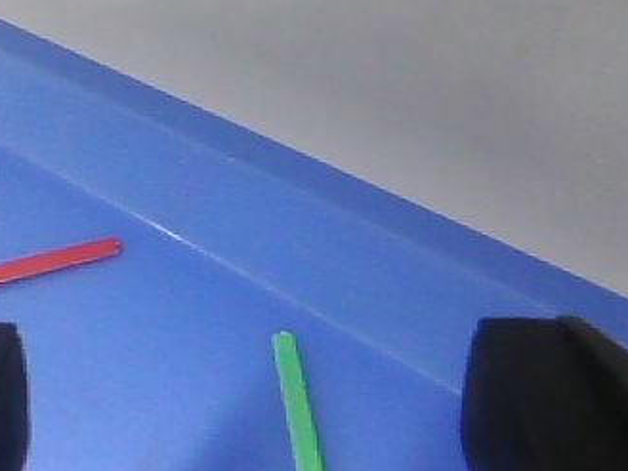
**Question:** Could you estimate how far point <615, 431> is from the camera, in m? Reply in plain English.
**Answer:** The camera sees point <615, 431> at a depth of 0.102 m.

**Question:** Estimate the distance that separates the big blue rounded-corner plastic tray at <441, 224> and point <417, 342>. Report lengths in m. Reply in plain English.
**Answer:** The distance of the big blue rounded-corner plastic tray at <441, 224> from point <417, 342> is about 0.029 m.

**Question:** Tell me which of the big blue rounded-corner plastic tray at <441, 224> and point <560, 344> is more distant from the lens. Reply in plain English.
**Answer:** Comparing how far the big blue rounded-corner plastic tray at <441, 224> and point <560, 344> are from the camera, the farther is the big blue rounded-corner plastic tray at <441, 224>.

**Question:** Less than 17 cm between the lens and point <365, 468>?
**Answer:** No

